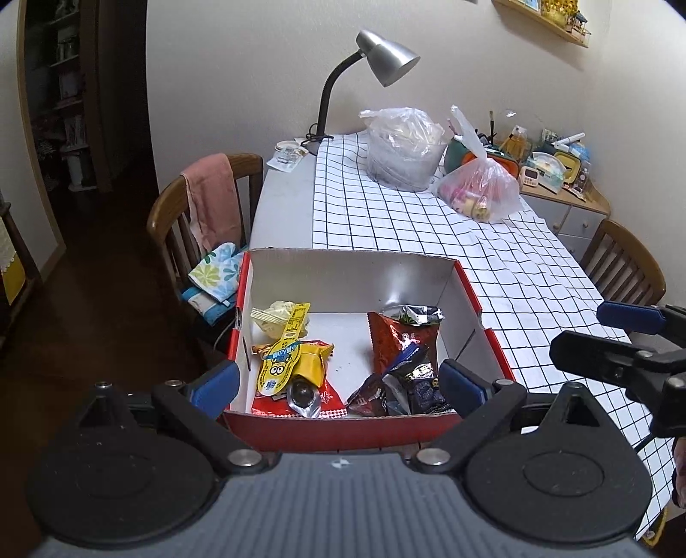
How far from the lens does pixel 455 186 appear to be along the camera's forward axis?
73.3 cm

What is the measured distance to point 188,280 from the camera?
2.483ft

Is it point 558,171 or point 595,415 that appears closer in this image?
point 595,415

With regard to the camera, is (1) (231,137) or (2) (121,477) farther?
(1) (231,137)

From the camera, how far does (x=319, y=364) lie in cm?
33.9

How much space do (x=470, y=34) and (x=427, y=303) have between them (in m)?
1.038

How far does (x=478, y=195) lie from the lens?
706 millimetres

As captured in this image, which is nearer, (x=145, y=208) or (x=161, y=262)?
(x=161, y=262)

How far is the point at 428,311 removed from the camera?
360mm

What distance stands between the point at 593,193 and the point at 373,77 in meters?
1.075

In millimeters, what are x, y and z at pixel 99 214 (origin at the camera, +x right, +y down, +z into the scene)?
(-1766, -527, 1836)

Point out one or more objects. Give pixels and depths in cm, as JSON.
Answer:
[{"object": "cluttered sideboard", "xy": [558, 172], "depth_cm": 93.0}, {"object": "red cardboard box", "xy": [343, 275], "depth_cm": 41.8}, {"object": "red packet", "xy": [332, 403], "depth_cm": 33.1}, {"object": "silver desk lamp", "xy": [386, 56], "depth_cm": 66.4}, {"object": "yellow cartoon packet", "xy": [283, 361], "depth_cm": 33.0}, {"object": "brown-red bag", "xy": [395, 344], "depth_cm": 36.9}]

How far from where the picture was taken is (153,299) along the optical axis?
4.428 feet

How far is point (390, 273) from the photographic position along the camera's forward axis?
423 mm

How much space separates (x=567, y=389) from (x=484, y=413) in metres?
0.032

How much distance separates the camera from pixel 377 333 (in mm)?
386

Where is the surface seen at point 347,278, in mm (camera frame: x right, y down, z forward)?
(10, -10, 421)

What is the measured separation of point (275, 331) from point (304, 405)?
103 millimetres
